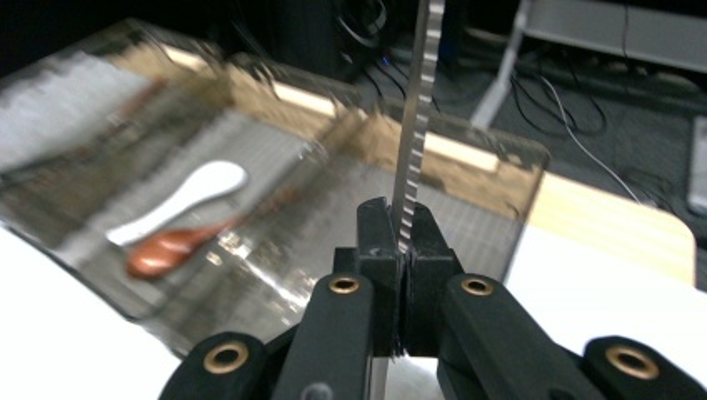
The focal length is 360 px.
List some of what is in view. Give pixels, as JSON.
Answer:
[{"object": "serrated knife", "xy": [417, 109]}]

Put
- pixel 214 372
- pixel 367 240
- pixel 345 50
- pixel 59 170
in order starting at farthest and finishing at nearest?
1. pixel 345 50
2. pixel 59 170
3. pixel 367 240
4. pixel 214 372

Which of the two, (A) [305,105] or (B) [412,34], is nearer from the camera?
(A) [305,105]

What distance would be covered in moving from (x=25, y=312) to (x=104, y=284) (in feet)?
0.20

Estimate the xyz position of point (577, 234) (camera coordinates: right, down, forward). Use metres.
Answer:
(0.212, 0.032, 0.340)

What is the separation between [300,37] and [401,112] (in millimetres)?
1218

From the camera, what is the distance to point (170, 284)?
30.5cm

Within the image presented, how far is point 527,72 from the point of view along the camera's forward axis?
5.429 feet

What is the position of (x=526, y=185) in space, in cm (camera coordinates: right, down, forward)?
(15.0, -1.2, 31.4)

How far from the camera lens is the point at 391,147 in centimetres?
36.4

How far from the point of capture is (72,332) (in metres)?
0.28

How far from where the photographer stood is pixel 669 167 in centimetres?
128.0

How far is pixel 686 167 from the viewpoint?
1.27 m

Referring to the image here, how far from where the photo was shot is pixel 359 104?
0.34 metres

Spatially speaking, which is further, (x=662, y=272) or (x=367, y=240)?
(x=662, y=272)

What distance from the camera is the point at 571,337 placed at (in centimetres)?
26.9

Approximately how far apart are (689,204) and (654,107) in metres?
0.53

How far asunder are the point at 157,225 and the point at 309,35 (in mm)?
1220
